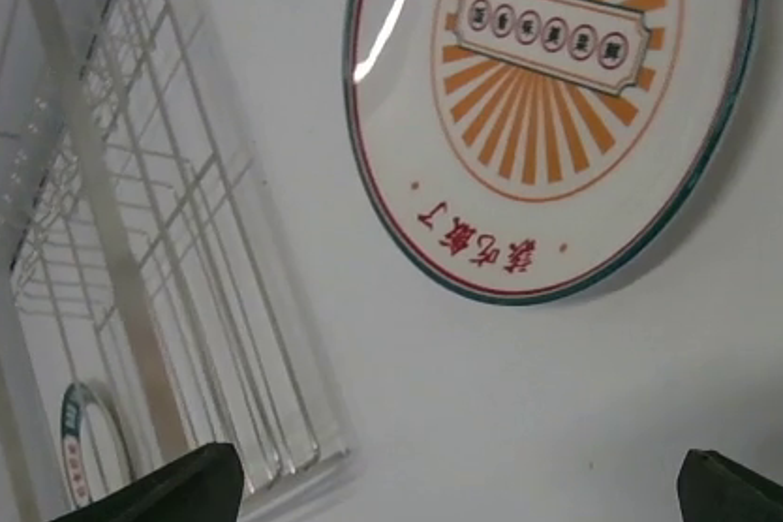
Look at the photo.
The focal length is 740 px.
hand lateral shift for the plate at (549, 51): Right by 3.6 centimetres
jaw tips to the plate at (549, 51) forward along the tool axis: 19.3 centimetres
